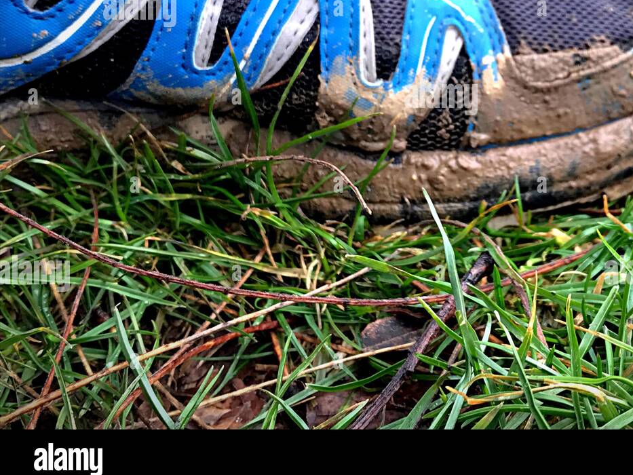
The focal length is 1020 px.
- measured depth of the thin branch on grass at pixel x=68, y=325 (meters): 0.242
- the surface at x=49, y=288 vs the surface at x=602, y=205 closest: surface at x=49, y=288
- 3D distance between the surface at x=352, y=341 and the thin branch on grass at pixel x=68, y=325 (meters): 0.068
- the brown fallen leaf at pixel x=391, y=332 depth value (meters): 0.248
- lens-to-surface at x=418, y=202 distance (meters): 0.281
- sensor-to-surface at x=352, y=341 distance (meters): 0.249
